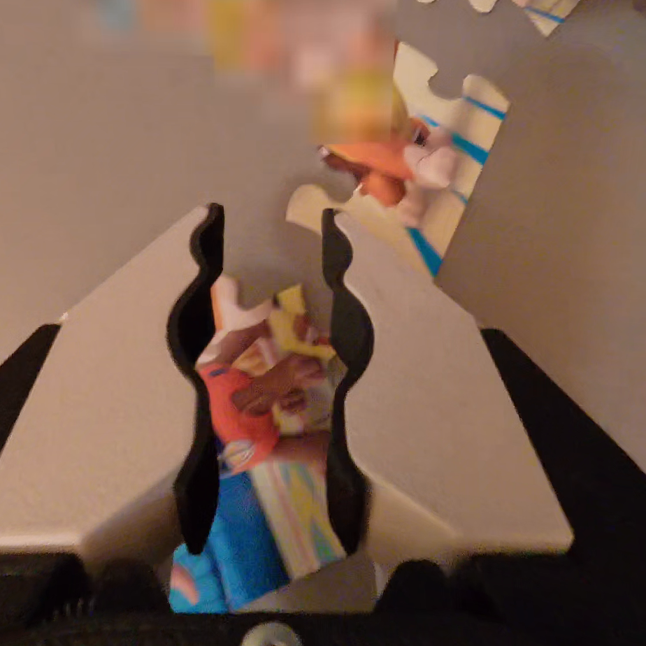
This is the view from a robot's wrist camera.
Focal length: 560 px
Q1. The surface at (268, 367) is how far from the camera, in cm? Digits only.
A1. 19.2

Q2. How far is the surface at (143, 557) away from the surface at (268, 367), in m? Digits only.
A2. 0.123

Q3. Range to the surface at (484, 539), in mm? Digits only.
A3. 68

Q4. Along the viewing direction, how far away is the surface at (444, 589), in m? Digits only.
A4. 0.063

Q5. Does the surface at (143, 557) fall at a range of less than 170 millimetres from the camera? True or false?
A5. True

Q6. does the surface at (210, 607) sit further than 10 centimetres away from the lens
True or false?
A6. True

